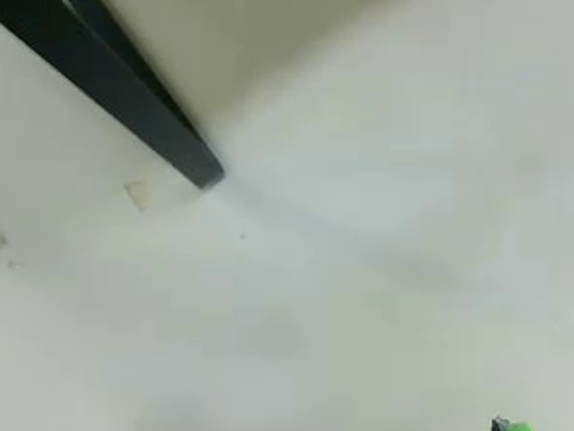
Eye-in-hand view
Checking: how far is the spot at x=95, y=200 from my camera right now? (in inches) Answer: Its depth is about 10.2 inches.
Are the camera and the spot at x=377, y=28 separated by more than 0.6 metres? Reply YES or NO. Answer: NO.
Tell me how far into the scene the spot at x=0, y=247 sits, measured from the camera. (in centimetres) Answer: Depth: 26.1 centimetres.
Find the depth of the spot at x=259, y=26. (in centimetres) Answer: It's roughly 26.3 centimetres from the lens.
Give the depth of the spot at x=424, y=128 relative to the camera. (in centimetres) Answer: It's 24.9 centimetres away.
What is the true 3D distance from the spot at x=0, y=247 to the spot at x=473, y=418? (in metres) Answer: I get 0.186 metres.
